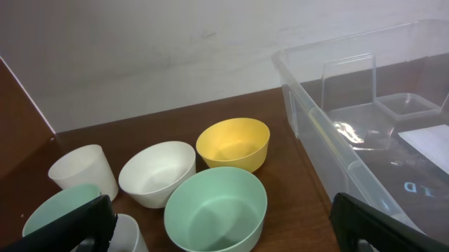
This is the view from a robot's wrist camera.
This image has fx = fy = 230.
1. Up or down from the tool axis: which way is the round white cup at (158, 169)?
down
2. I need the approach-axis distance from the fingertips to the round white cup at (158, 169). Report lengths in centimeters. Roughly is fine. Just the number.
25
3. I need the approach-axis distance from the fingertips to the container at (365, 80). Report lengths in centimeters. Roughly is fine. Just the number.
36
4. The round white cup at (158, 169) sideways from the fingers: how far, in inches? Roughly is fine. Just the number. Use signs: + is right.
-5
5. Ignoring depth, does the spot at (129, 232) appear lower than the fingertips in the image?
yes
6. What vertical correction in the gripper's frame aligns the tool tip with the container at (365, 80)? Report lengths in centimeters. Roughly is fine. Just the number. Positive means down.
4
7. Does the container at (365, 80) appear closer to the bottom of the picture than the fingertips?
no
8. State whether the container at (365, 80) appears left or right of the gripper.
right
